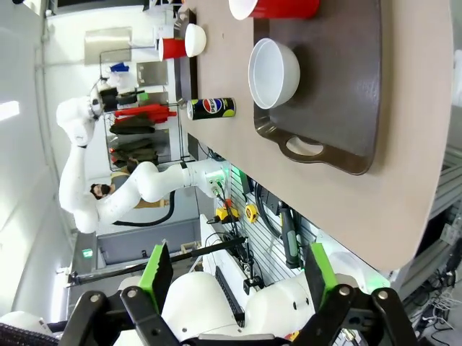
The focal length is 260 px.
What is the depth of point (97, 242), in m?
4.792
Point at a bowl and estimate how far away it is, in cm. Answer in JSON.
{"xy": [273, 64], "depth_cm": 41.2}
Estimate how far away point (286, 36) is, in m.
0.397
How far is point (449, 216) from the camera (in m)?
0.654
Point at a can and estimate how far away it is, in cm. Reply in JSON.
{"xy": [207, 108], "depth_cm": 61.8}
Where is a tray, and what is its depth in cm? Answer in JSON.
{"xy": [333, 111], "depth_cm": 34.2}
